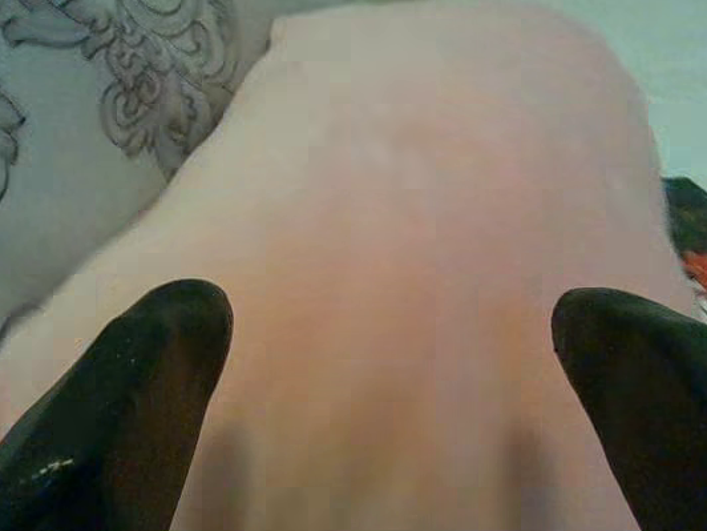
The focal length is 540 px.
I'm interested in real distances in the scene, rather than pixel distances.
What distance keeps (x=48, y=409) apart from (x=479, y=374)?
10.1 cm

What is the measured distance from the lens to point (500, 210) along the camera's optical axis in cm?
16.3

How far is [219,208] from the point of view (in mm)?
169

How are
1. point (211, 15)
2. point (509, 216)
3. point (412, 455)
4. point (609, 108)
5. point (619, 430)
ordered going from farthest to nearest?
point (211, 15)
point (609, 108)
point (509, 216)
point (412, 455)
point (619, 430)

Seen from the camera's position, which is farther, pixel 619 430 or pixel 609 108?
pixel 609 108

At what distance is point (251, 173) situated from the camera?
18.0 centimetres

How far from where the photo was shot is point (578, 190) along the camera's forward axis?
0.599 feet

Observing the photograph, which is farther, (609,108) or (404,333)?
(609,108)

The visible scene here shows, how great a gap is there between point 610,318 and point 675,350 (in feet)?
0.050

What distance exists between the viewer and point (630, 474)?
0.268 feet

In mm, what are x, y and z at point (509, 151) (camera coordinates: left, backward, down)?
(-53, -183, -39)

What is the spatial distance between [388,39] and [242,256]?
170mm

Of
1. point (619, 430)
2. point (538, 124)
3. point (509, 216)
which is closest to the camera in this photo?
point (619, 430)

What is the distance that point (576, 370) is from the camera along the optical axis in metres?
0.098

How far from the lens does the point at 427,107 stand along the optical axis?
0.202m

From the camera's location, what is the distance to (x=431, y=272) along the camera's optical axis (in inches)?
5.81

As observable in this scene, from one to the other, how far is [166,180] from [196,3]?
0.115 metres

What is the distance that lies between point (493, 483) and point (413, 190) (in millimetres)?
85

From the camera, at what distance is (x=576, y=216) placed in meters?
0.175

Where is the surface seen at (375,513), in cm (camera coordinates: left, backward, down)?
(-0.5, -12.7, 5.7)

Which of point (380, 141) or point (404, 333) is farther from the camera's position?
point (380, 141)

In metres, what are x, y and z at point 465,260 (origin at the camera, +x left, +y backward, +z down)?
(-0.031, -0.151, -0.002)

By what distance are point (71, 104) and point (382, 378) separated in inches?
7.19
